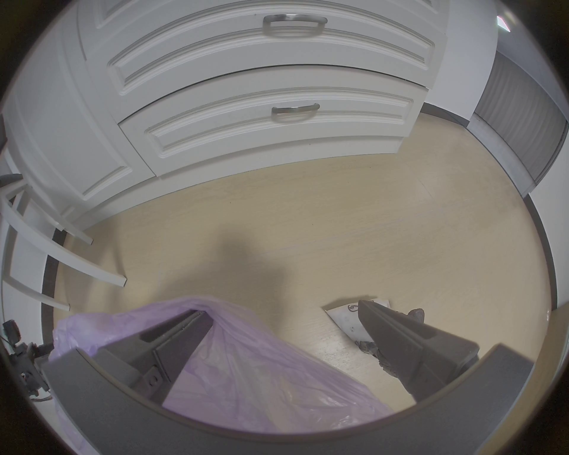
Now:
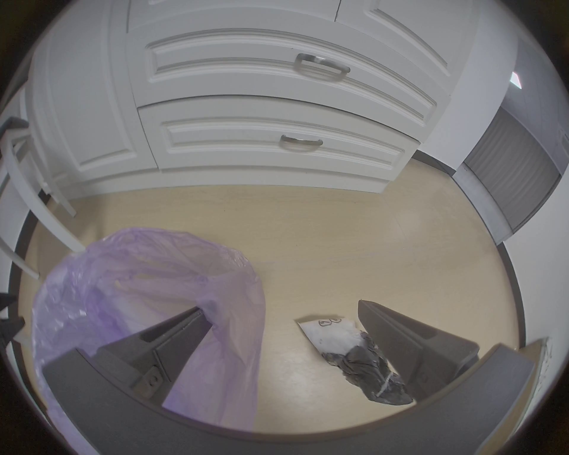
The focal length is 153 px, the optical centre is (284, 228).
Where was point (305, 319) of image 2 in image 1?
[332, 305]
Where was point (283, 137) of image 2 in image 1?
[274, 109]
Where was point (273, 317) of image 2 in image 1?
[298, 307]
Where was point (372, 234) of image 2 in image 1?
[395, 199]
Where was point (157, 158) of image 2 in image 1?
[152, 167]
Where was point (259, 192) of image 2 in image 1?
[263, 176]
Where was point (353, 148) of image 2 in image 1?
[355, 106]
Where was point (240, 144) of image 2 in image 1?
[230, 129]
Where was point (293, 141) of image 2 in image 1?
[287, 111]
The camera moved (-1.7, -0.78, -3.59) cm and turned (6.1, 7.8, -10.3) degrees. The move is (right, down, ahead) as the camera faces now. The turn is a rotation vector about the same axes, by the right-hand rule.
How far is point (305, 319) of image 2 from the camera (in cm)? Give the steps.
In image 1: (332, 305)
Lens distortion: too large to triangulate
Estimated depth ≈ 28.7 cm
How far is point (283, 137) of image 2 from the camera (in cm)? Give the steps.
In image 1: (274, 109)
Lens distortion: too large to triangulate
Estimated depth ≈ 34.3 cm
